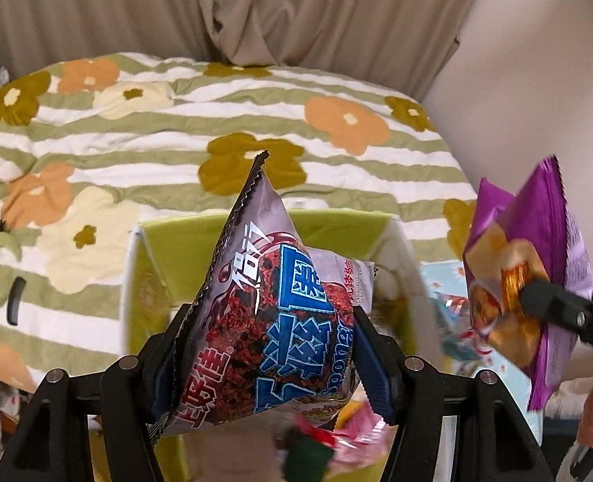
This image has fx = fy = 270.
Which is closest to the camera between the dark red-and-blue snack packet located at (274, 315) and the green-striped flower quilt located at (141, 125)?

The dark red-and-blue snack packet is closer.

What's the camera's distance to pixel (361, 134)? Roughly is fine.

The depth is 83cm.

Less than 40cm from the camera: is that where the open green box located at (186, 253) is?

Yes.

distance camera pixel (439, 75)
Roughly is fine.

About 108cm from the camera.

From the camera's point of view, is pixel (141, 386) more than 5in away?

No.

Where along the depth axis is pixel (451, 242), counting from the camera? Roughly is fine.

Close to 75cm.

